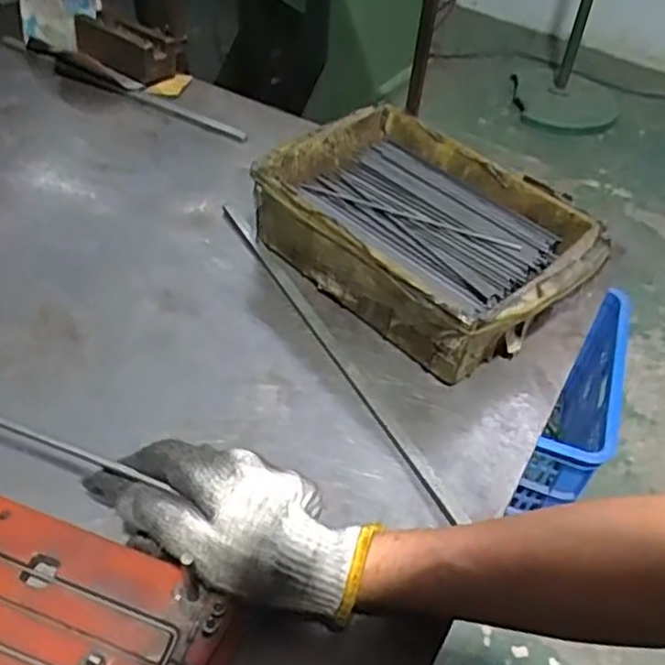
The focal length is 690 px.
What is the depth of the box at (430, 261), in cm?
58.2
